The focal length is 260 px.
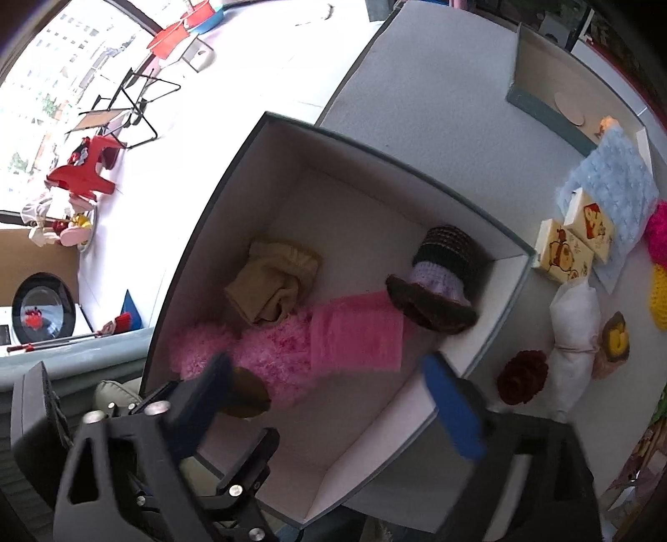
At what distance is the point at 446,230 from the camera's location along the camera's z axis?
0.171m

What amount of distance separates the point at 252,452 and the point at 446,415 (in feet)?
0.335

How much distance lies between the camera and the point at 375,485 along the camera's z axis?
0.747 ft

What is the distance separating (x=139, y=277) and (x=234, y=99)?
0.990 m

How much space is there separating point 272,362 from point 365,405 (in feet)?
0.346

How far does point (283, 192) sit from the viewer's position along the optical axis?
0.238 m

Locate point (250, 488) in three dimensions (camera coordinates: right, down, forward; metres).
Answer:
(-0.040, 0.105, 0.097)

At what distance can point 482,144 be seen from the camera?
0.664 ft

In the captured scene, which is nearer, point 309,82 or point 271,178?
point 271,178

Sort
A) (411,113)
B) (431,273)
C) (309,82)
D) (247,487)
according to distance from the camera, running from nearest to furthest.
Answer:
(247,487) < (431,273) < (411,113) < (309,82)

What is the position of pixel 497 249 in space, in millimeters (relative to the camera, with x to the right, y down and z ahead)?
(117, -24, 148)

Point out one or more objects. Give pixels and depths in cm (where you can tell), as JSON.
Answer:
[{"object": "open white-lined box", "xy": [234, 167], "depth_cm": 15.9}, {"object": "white pouch", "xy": [575, 329]}, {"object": "knitted brown-and-lilac hat", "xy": [438, 284], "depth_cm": 15.7}, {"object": "light blue fluffy cloth", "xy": [613, 192]}, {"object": "dark red knitted flower", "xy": [521, 375], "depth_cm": 16.8}, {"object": "pink fluffy plush", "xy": [271, 355], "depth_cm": 19.1}]

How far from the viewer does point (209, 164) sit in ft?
3.083

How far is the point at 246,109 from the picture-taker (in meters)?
0.902

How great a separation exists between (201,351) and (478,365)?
0.816 ft

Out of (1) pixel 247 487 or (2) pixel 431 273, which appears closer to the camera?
(1) pixel 247 487

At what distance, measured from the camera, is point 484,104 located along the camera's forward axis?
198mm

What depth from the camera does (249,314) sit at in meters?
0.201
